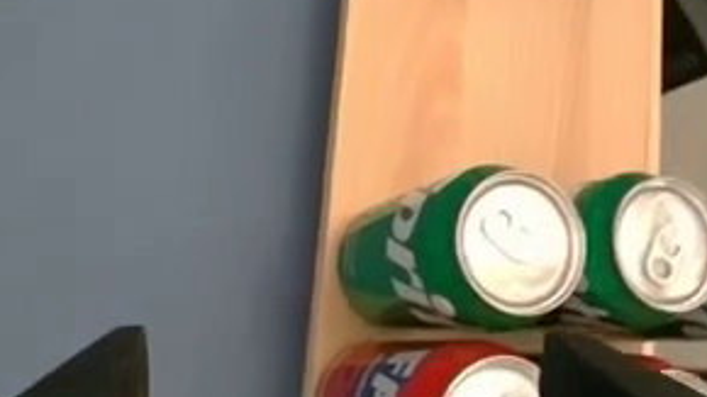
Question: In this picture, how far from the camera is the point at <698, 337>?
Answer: That's 38 centimetres.

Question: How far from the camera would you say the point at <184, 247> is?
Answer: 42 centimetres or so.

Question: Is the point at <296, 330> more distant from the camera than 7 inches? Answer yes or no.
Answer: yes

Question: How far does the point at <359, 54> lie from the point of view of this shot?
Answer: It's about 43 centimetres away.

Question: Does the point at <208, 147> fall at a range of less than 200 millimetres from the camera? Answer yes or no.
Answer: no

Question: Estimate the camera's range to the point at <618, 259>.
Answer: Maybe 32 centimetres.

